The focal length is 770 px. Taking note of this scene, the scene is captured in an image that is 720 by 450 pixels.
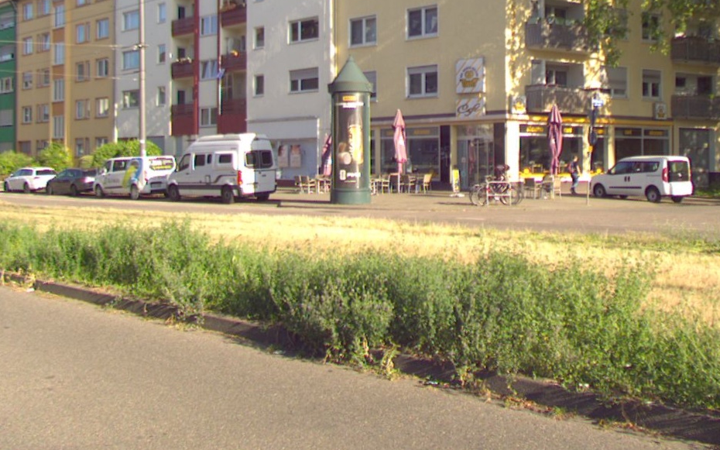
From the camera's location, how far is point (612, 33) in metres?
31.4

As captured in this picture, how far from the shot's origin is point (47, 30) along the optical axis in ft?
207

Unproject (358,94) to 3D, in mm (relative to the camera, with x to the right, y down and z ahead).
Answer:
(-22, -4646, 28073)

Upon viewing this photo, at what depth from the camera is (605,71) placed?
36852 mm

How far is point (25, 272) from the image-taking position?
375 inches

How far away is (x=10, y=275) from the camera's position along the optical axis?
9466 mm

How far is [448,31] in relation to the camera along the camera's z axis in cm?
3588

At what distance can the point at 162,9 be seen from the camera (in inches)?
2047

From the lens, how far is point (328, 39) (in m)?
40.8

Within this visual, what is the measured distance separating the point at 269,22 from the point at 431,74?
10.5 m

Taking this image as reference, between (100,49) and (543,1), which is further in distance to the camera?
(100,49)

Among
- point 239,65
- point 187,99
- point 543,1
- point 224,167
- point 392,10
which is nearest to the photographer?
point 224,167

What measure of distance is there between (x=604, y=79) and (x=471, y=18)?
7432 mm

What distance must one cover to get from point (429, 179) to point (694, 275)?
1066 inches

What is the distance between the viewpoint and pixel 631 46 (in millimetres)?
37428

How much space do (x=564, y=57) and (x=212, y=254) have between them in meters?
30.6

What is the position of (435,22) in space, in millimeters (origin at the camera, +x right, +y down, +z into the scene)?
(3673, -9582, 36697)

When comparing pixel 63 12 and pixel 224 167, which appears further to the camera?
pixel 63 12

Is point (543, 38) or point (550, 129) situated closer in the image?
point (543, 38)

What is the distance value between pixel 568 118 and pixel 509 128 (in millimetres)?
3428

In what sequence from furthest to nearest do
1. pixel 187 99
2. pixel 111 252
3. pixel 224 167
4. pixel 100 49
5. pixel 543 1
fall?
pixel 100 49 > pixel 187 99 > pixel 543 1 > pixel 224 167 > pixel 111 252

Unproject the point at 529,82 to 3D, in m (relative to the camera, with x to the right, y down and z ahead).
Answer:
(7.72, -6.30, 34.50)

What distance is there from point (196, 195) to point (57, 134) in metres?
33.8
